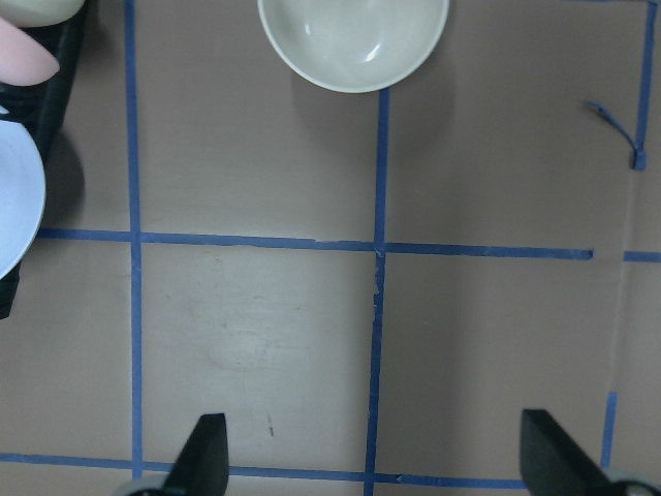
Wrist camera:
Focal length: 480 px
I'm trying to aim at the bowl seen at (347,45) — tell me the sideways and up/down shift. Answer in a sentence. The planar move that aligns the end effector with the bowl seen at (347,45) is 0.1 inches to the left and 8.2 inches up.
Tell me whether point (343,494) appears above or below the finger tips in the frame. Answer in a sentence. In the frame, point (343,494) is below the finger tips.
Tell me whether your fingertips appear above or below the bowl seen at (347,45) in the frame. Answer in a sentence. In the frame, the fingertips are below the bowl seen at (347,45).
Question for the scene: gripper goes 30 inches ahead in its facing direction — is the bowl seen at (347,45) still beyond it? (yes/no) no
